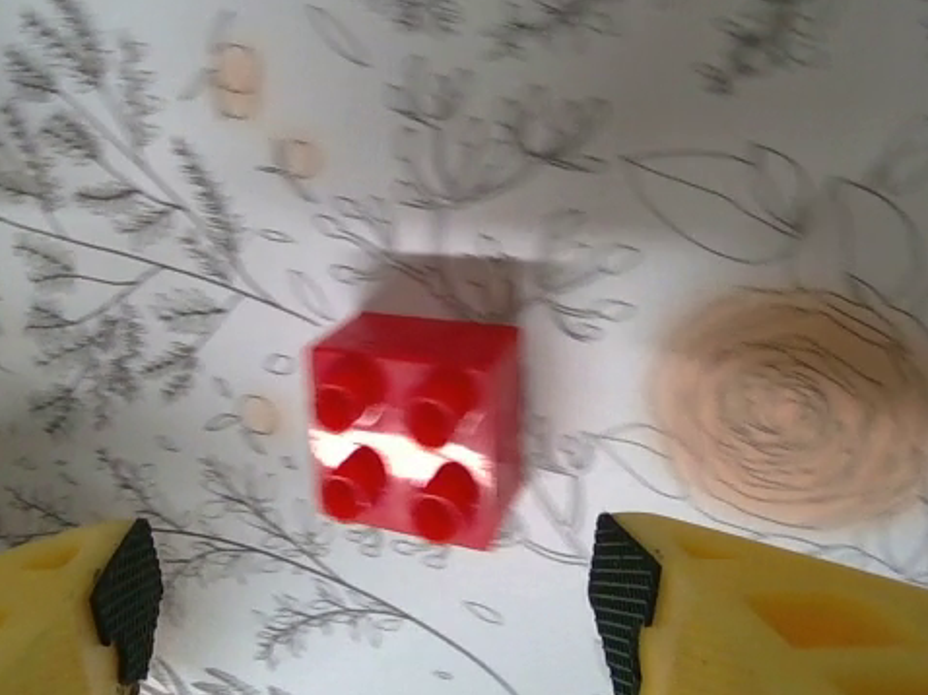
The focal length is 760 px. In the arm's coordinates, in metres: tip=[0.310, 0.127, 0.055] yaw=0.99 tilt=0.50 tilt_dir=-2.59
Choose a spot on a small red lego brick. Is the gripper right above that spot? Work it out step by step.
Small red lego brick: at (414, 433)
Spot straight below the gripper: (445, 464)
Offset right in the image ≈ -0.006 m
Offset up in the image ≈ 0.005 m
Image right, in the arm's axes = (cos(yaw), sin(yaw)) = (cos(0.99), sin(0.99)) = (0.549, 0.836)
Image up, in the arm's axes = (-sin(yaw), cos(yaw)) = (-0.836, 0.549)
Move = offset right × image right + offset up × image up = -0.006 × (0.549, 0.836) + 0.005 × (-0.836, 0.549) = (-0.007, -0.002) m
New position = tip + move = (0.310, 0.127) + (-0.007, -0.002) = (0.303, 0.125) m
Length of the move = √((-0.007)² + (-0.002)²) = 0.007 m
Lined up (within 0.02 m)? 0.007 < 0.02, so yes
